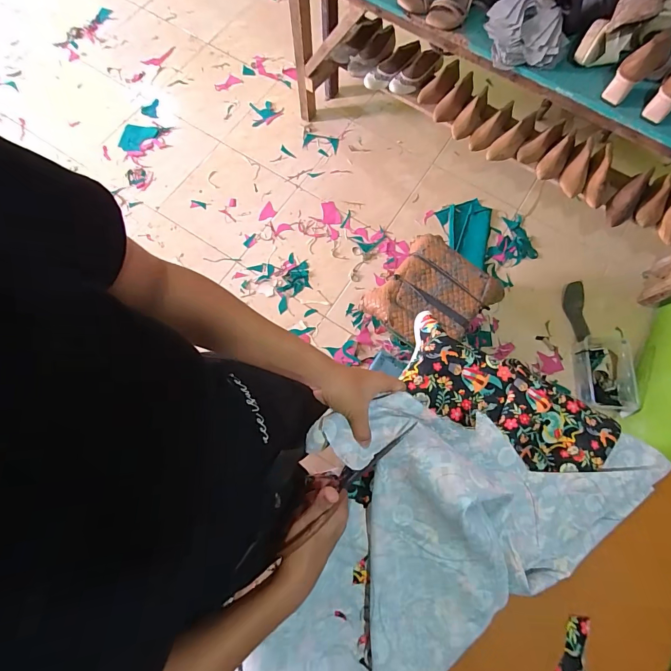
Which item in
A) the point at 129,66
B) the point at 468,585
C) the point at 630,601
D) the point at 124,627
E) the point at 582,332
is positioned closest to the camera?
the point at 124,627

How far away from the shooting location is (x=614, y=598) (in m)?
0.577

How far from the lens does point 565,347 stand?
1.281m

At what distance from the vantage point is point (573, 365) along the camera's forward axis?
4.109ft

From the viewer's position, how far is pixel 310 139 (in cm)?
156.7

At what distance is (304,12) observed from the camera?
47.12 inches

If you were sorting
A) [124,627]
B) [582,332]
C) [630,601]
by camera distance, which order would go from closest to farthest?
[124,627] < [630,601] < [582,332]

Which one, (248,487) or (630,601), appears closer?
(248,487)

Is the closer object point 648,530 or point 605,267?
point 648,530

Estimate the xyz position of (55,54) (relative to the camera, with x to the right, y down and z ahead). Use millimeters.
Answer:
(-1355, -1378, 1843)

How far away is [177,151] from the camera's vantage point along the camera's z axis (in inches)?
63.03

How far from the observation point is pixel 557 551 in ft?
1.642

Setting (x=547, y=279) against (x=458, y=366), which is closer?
(x=458, y=366)

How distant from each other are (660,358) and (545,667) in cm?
112.7

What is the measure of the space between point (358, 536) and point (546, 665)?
0.965 ft

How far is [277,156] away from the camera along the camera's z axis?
5.166ft

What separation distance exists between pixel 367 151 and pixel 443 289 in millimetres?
836

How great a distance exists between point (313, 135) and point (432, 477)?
1557mm

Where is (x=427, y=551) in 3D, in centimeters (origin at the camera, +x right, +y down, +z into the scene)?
(11.7, 26.7, 47.0)

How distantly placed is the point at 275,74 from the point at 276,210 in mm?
760

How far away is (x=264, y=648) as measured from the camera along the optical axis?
0.484m

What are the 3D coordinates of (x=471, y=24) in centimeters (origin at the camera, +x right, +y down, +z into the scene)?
(34.9, -79.6, 87.2)

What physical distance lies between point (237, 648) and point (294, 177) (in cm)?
151.6
